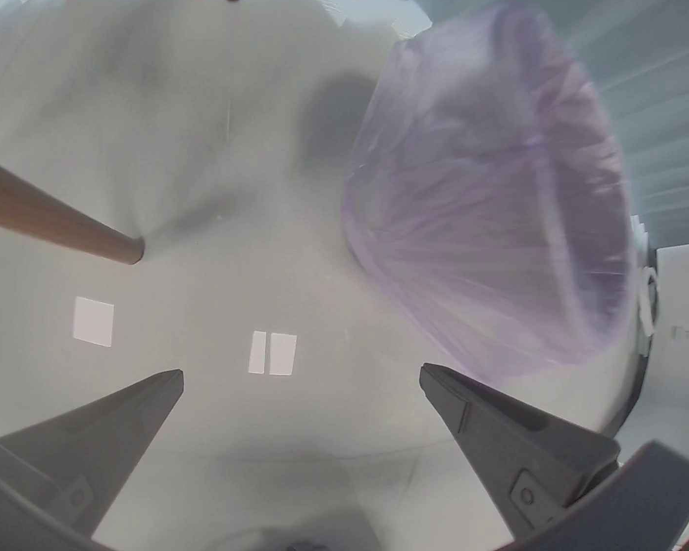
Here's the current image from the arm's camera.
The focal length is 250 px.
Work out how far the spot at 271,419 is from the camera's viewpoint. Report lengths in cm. About 27.9 cm.
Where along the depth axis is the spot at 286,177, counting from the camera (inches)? About 11.0 in.
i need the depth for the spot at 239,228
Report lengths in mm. About 262 mm.
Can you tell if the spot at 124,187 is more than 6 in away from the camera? Yes.
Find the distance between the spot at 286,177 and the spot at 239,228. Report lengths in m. About 0.082 m.
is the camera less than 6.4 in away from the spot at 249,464 No.
